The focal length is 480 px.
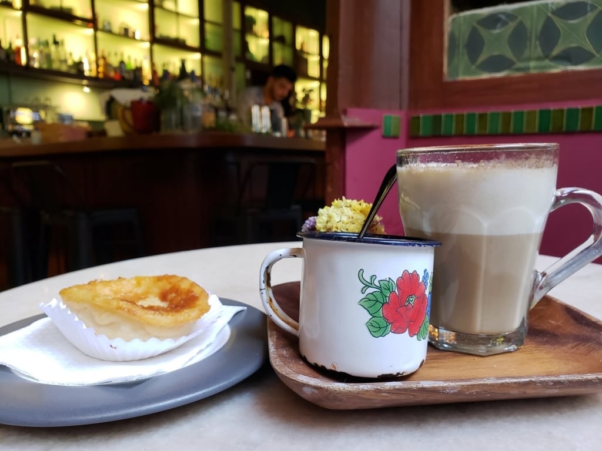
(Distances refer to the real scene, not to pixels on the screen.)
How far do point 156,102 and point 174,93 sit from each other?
0.15 meters

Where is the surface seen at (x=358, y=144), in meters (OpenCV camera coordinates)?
(0.24, -0.34, 1.97)

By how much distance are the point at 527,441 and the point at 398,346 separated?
0.11 meters

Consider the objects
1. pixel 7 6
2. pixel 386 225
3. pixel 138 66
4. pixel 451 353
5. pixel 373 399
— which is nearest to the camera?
pixel 373 399

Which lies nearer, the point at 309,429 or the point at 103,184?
the point at 309,429

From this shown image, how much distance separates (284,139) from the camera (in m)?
2.81

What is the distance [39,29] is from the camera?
4359 mm

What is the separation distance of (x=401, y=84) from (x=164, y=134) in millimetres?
1269

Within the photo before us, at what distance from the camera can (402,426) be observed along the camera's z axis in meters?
0.37

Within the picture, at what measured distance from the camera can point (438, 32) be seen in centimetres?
186

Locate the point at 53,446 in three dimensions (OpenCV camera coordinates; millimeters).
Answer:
(-180, 161, 347)

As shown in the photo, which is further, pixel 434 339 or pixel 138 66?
pixel 138 66

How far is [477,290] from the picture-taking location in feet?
1.66

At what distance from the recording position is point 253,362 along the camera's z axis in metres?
0.44

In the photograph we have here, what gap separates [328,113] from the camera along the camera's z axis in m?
1.96

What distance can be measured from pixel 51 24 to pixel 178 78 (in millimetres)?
1346

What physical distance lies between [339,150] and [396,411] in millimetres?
1682

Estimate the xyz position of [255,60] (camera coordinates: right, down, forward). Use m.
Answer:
(-0.57, -2.08, 5.98)

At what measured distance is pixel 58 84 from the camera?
15.3 feet

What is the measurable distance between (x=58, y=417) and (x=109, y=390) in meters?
0.05

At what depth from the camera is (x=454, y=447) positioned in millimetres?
345

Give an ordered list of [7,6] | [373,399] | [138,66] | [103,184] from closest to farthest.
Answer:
[373,399] → [103,184] → [7,6] → [138,66]
